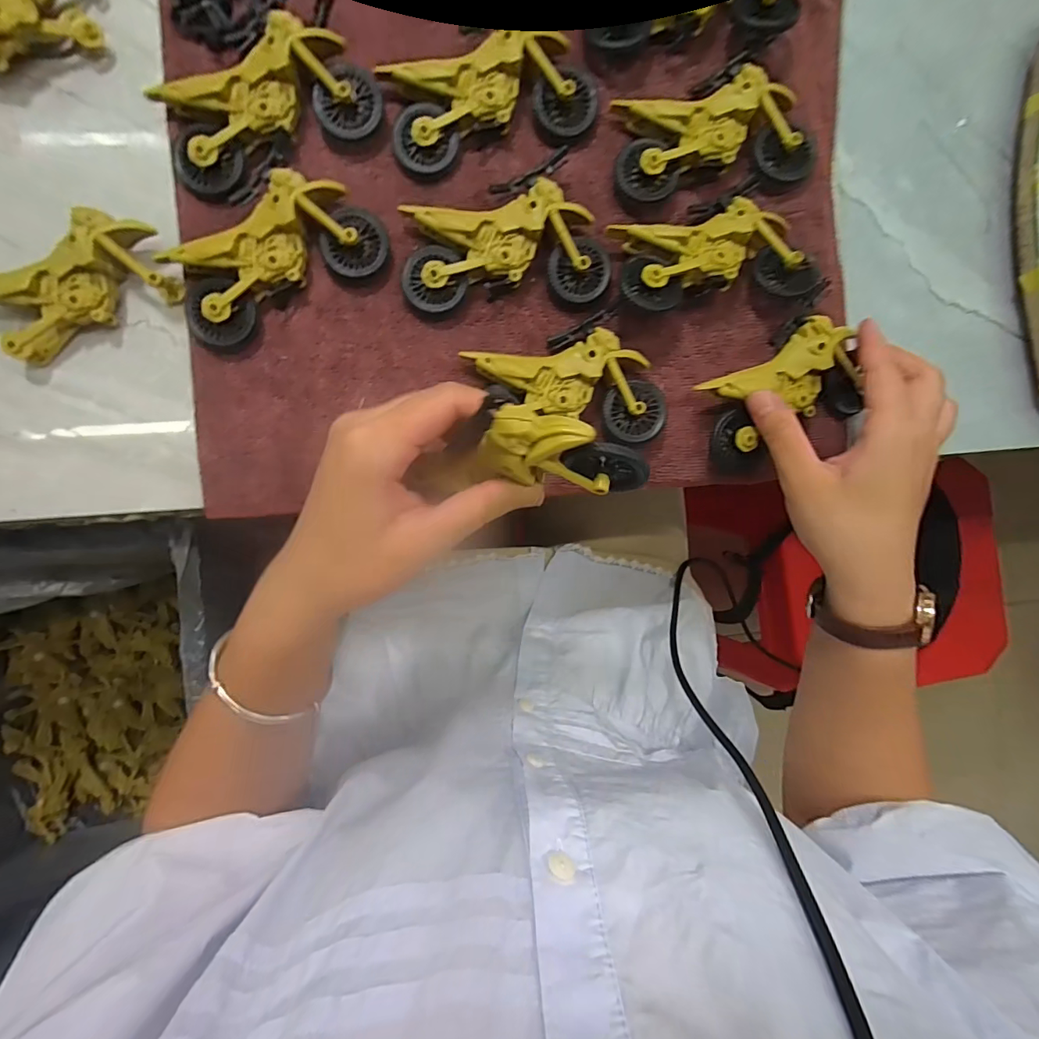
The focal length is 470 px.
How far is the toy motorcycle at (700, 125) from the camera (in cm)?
27.3
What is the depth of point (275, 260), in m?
0.249
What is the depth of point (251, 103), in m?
0.244
